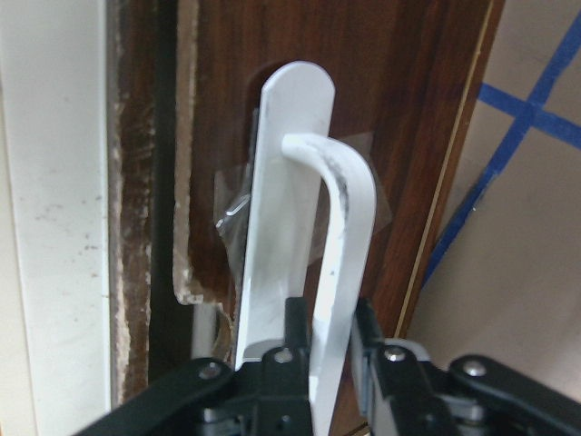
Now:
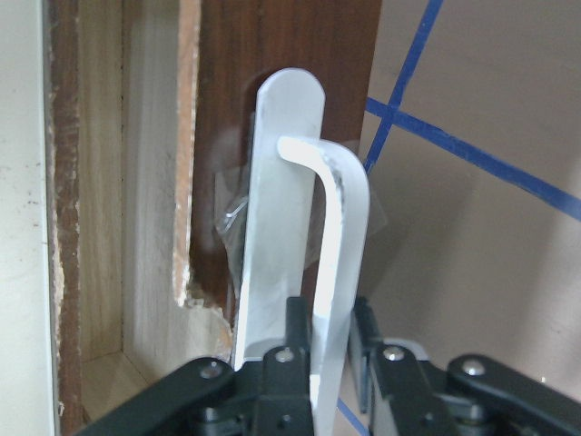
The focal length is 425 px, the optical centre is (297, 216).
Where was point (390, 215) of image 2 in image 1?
[515, 241]
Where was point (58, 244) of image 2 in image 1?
[123, 300]
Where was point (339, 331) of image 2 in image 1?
moved
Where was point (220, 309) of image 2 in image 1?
moved
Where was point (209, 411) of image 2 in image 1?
on the gripper
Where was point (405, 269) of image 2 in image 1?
[530, 309]
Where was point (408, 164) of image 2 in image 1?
[550, 181]
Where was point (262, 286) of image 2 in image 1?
moved
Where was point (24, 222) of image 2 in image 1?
[79, 273]
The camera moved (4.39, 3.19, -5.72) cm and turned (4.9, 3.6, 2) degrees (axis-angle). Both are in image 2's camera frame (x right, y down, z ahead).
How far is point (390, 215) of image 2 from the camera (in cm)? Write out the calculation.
Same point in image 1: (515, 241)
Lens distortion: small
With the camera's turn undone = (515, 241) rotated by (-4.9, -3.6, -2) degrees = (485, 269)
Shift in x = 485 - 390 = 95 px
Pixels from centre = 485 - 297 = 188 px
Depth = (focal length * move right - pixels from centre * move ahead) / shift = (425 * 4.39 - 188 * (-5.72)) / 95 = (1865.75 - (-1075.36)) / 95 = 2941.11 / 95 = 31.0 cm
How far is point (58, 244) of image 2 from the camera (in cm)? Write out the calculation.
Same point in image 1: (123, 300)
Lens distortion: small
With the camera's turn undone = (123, 300) rotated by (-4.9, -3.6, -2) degrees = (91, 348)
Shift in y = 348 - 244 = 104 px
Pixels from centre = 348 - 216 = 132 px
Depth = (focal length * move down - pixels from centre * move ahead) / shift = (425 * 3.19 - 132 * (-5.72)) / 104 = (1355.75 - (-755.04)) / 104 = 2110.79 / 104 = 20.3 cm
